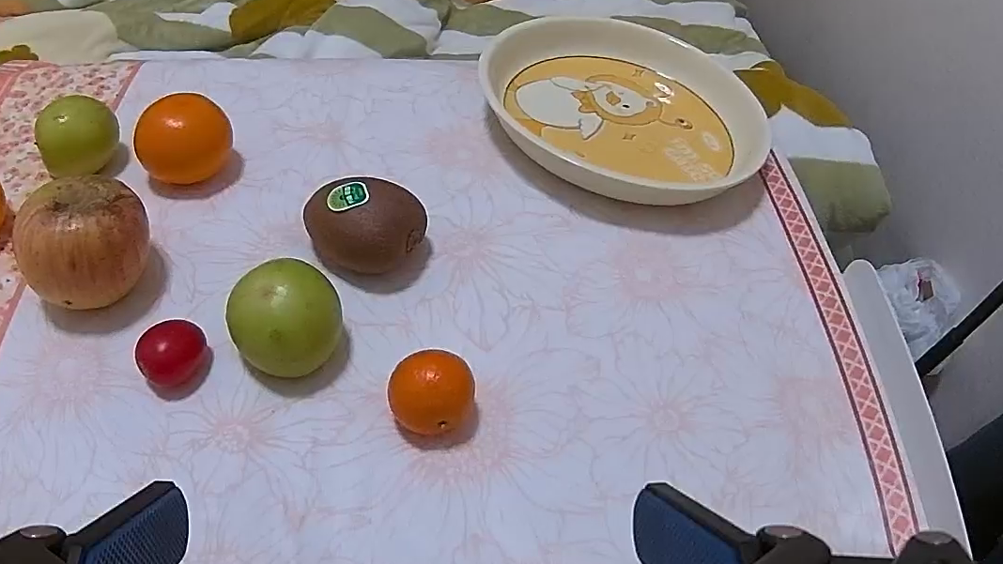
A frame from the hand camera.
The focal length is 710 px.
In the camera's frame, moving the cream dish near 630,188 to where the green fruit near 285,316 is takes 17.5 cm left, 7.3 cm down and 7.4 cm back.
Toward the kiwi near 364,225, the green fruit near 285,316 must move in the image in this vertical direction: up.
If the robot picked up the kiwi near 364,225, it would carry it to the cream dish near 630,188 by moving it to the right in the frame.
